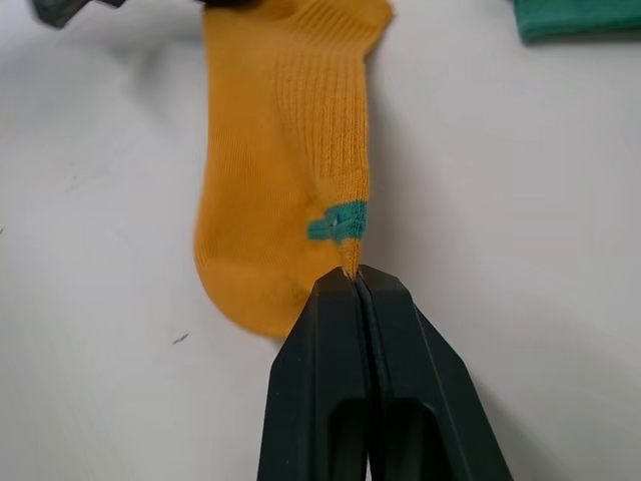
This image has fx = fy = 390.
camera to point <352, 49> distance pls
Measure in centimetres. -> 17.8
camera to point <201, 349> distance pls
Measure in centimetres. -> 12.2
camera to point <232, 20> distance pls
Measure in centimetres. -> 19.9
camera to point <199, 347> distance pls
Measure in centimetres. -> 12.3
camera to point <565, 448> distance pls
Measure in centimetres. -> 9.5
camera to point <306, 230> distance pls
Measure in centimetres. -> 12.8
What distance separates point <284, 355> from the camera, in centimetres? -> 6.7
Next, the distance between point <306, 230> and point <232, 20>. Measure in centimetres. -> 13.6
